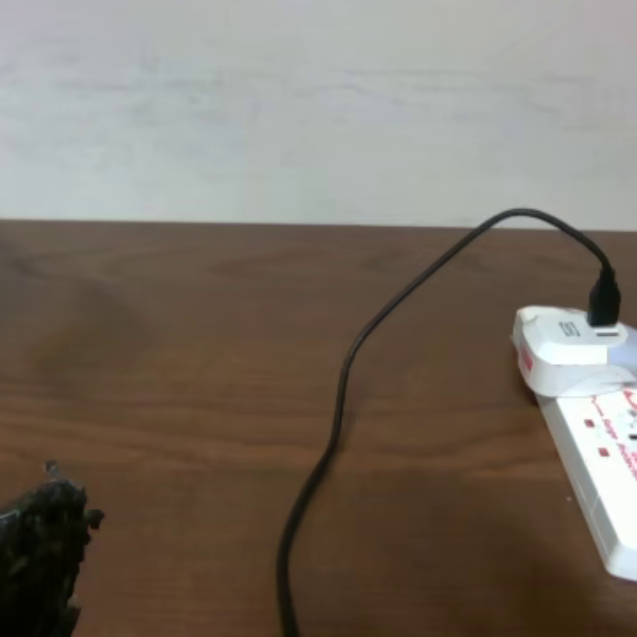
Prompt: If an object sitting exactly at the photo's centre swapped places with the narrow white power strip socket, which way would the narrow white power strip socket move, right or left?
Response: left

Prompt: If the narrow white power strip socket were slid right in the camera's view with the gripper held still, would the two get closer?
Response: no

